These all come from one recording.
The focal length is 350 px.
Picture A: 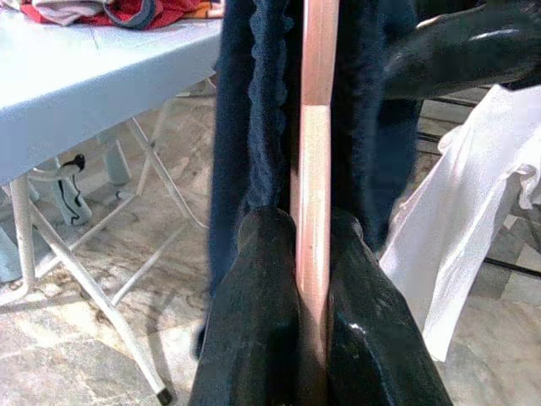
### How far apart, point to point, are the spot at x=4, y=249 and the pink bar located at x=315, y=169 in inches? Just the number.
43.9

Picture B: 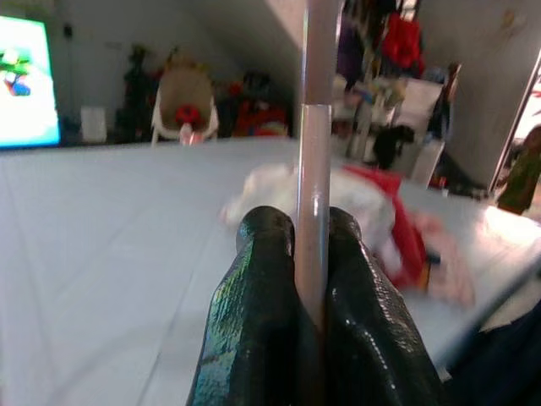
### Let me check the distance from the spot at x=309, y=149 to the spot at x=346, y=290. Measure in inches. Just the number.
1.2

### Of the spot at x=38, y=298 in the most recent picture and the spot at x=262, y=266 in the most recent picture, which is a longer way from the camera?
spot at x=38, y=298 in the most recent picture

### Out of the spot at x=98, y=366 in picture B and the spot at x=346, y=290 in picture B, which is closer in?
spot at x=346, y=290 in picture B

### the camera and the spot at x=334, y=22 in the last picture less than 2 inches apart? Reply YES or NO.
NO

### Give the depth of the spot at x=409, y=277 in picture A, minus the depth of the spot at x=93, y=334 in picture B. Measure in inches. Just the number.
11.0

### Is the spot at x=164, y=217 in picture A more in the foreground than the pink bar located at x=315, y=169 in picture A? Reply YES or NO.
NO

